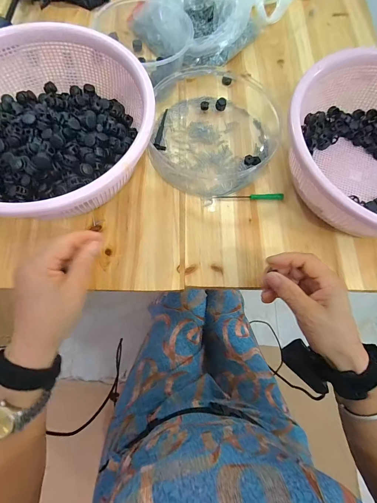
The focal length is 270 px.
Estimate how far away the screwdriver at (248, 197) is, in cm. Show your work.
Edge pixels: (214, 197), (284, 197)
True size across the view ≈ 10.4 cm
Apparent size = 284 - 214 = 70 px
Distance from the camera = focal length * true size / apparent size = 270 * 10.4 / 70 = 40.1 cm
